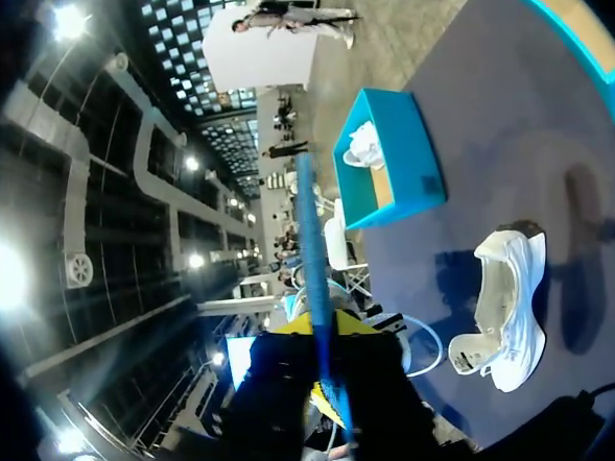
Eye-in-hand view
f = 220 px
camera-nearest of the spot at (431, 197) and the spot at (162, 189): The spot at (431, 197)
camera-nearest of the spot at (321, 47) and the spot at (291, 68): The spot at (321, 47)
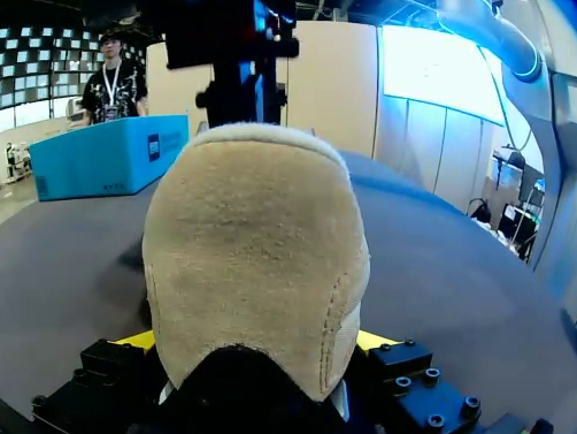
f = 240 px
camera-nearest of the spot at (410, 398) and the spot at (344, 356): The spot at (410, 398)
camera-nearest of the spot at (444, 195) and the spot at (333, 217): The spot at (333, 217)
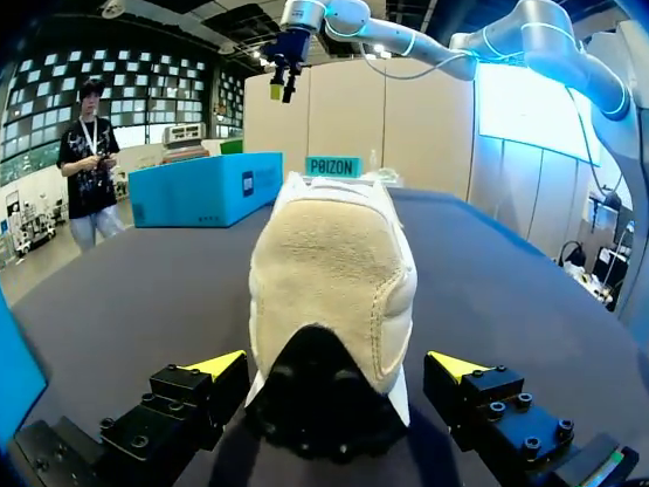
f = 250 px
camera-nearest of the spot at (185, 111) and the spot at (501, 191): The spot at (501, 191)
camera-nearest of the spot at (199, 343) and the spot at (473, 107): The spot at (199, 343)
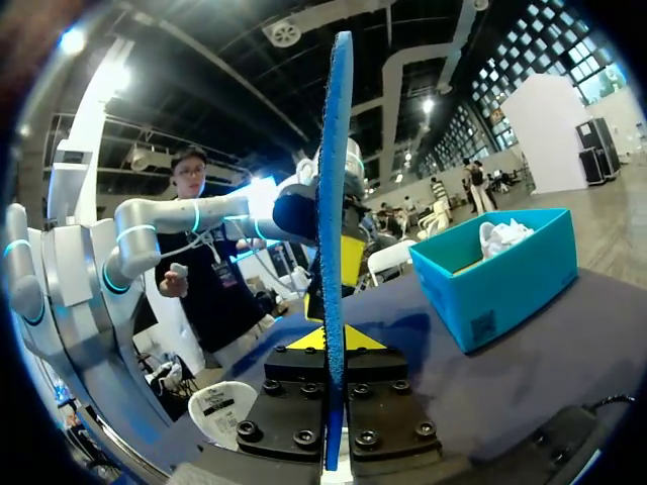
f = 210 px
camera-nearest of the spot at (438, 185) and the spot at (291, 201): The spot at (291, 201)
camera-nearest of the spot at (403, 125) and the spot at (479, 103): The spot at (479, 103)
